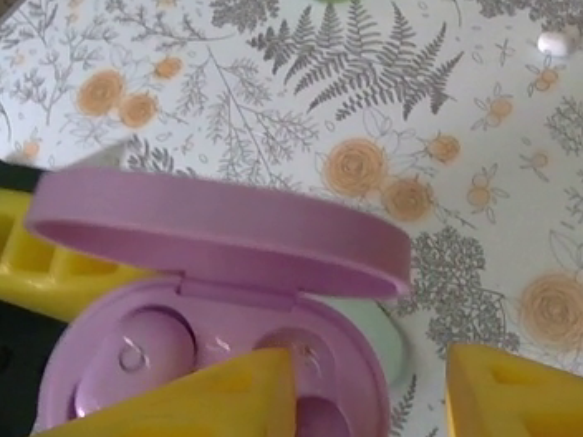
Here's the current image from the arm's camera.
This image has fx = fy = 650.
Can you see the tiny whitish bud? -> Yes
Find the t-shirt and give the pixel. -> Not in view
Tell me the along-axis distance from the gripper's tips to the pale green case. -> 20.1 cm
